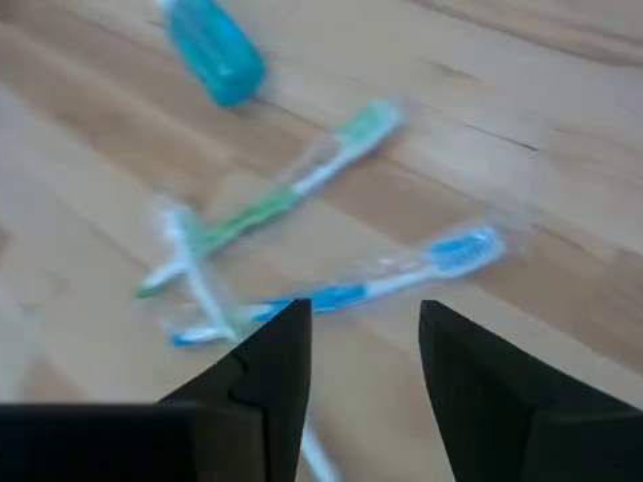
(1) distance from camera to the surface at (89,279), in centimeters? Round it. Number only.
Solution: 29
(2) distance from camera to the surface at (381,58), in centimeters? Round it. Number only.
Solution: 23
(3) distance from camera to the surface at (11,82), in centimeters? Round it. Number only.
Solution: 34
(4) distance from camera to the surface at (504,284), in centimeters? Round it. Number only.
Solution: 19
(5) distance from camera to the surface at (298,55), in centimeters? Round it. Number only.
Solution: 25
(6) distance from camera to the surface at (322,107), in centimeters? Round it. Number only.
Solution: 24
